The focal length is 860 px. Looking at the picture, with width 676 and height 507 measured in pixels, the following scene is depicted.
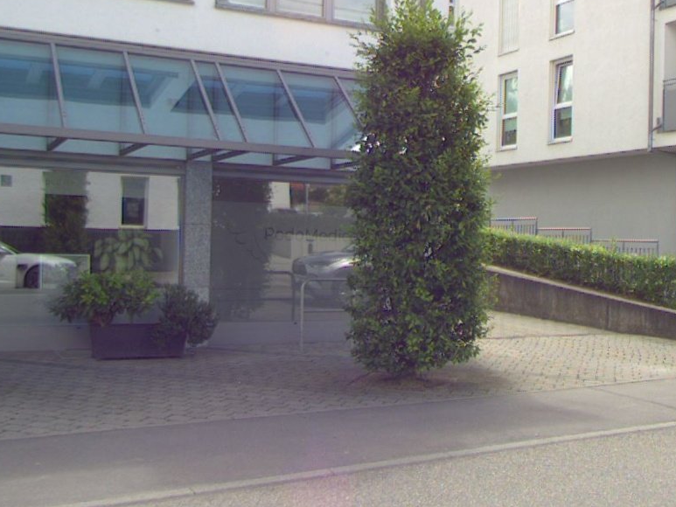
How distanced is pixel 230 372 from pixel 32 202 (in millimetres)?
15608

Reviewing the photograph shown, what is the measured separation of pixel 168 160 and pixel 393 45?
12.7 feet

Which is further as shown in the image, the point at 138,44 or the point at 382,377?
the point at 138,44

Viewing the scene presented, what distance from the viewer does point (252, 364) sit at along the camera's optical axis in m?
9.73

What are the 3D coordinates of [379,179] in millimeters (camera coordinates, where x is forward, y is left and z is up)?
(8905, -428, 733)

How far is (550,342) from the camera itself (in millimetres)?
12551

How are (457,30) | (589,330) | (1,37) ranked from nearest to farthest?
(457,30)
(1,37)
(589,330)

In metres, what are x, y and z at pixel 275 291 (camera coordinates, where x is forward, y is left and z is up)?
(12.36, 0.90, -0.52)

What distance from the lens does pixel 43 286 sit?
11.0 metres

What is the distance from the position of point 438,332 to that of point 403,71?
271cm

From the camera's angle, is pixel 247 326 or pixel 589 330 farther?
pixel 589 330

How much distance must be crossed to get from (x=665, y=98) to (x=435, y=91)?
13.0 metres

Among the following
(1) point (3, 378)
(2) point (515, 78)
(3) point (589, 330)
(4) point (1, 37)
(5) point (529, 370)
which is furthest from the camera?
(2) point (515, 78)

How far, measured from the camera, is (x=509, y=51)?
1016 inches

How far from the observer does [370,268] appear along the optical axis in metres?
9.06

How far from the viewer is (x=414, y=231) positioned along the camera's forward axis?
29.3 ft

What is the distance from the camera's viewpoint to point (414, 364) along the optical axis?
908cm

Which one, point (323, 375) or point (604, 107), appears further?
point (604, 107)

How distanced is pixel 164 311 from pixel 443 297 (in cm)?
336

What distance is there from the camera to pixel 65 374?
887 centimetres

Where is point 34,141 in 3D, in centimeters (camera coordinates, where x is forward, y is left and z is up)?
(1065, 374, 134)

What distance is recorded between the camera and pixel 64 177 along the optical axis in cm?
1095

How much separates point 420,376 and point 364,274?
1275 mm
